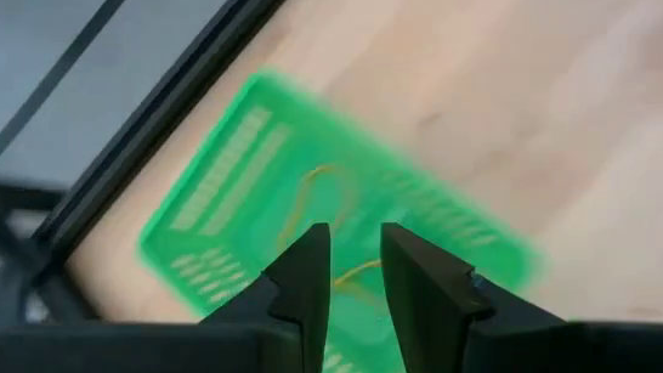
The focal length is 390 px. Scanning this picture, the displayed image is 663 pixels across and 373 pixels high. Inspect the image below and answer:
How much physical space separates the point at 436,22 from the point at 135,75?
1.169 metres

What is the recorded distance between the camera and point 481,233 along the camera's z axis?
16.7cm

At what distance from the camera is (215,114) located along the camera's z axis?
0.833 feet

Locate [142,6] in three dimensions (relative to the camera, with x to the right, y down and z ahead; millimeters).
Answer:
(-594, -565, 1198)

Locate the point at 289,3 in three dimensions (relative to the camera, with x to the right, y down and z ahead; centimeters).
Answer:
(-2.7, -11.9, 25.0)

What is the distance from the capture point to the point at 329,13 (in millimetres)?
243

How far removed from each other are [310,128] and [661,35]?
18.4cm

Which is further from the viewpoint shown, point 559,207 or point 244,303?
point 559,207

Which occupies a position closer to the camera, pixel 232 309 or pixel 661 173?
pixel 232 309

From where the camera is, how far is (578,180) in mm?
200

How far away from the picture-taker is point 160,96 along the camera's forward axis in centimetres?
25.5

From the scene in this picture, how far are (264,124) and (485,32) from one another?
0.439 feet

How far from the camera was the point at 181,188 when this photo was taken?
0.194m

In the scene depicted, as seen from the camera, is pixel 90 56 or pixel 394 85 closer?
pixel 394 85

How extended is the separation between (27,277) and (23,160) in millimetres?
1269

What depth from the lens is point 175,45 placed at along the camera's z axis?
115.0 centimetres

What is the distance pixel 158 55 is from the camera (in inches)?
45.50
